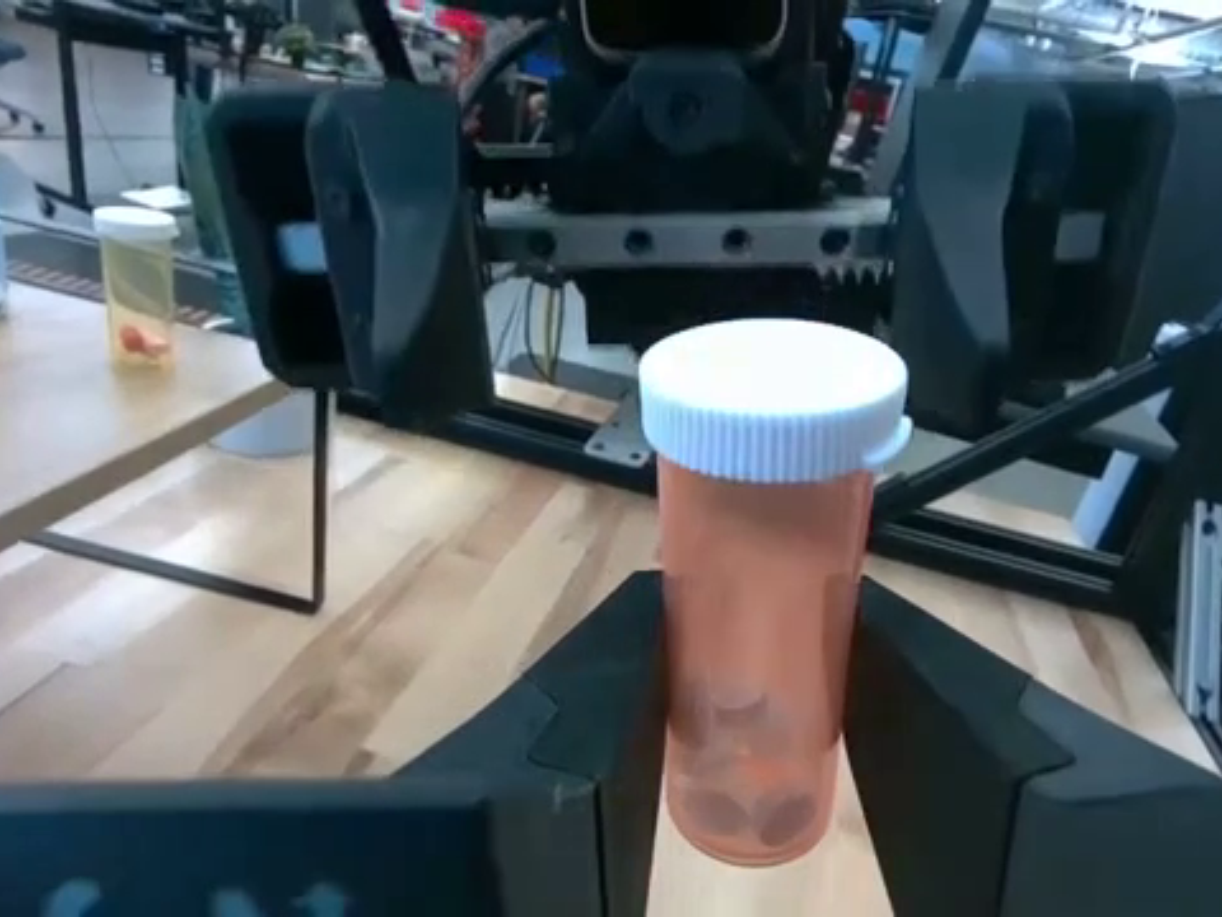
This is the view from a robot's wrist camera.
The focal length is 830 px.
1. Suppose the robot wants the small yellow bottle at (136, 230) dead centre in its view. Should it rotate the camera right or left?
Left.
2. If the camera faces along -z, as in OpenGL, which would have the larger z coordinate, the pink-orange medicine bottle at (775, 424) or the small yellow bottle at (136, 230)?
The pink-orange medicine bottle.
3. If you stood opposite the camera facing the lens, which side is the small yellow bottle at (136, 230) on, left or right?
Right.
